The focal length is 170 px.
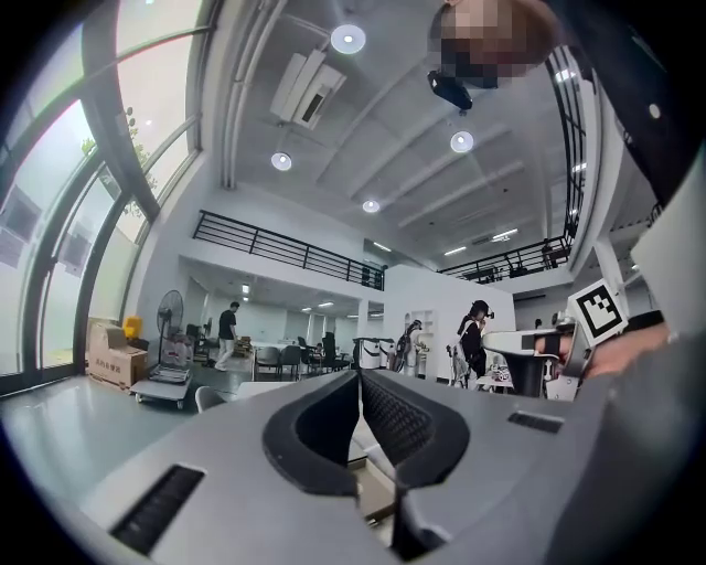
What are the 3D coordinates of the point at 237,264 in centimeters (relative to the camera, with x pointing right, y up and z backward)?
(-282.4, 45.2, -345.8)

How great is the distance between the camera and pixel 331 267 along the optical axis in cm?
515.8

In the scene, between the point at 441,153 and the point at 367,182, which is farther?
the point at 367,182

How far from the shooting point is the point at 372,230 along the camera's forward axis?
255.08 inches

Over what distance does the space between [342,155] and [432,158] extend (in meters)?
2.716

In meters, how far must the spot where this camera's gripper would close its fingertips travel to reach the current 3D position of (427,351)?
4.592

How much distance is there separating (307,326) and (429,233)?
7.309 meters

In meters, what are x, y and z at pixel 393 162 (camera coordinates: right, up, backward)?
(1.139, 3.710, -4.384)

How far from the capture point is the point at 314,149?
3.975 metres

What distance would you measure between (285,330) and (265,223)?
4813 mm

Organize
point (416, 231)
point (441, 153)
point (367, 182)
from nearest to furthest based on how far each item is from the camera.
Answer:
point (441, 153), point (367, 182), point (416, 231)

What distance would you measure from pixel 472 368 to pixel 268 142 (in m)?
6.385

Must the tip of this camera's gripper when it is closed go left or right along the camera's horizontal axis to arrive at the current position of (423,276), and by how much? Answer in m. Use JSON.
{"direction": "right", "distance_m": 1.936}

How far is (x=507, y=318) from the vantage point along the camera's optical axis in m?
2.689

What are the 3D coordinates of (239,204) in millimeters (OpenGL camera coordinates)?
(-3235, 2191, -3814)

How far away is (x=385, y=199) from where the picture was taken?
5762 millimetres

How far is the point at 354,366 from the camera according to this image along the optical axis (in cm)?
426.9

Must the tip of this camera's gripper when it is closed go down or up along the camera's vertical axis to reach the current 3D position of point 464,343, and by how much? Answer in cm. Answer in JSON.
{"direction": "down", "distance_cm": 56.9}

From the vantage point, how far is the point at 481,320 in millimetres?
1547

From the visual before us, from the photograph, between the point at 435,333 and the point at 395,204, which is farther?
the point at 395,204

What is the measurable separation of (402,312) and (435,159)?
15.884ft

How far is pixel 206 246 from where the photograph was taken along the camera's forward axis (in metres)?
3.042

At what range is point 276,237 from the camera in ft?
14.088

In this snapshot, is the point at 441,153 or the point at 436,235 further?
the point at 436,235

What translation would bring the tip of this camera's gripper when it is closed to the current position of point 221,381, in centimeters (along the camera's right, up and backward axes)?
(-284.8, -201.5, -250.4)

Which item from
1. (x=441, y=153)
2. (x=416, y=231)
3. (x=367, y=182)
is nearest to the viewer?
(x=441, y=153)

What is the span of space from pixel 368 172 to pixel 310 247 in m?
3.063
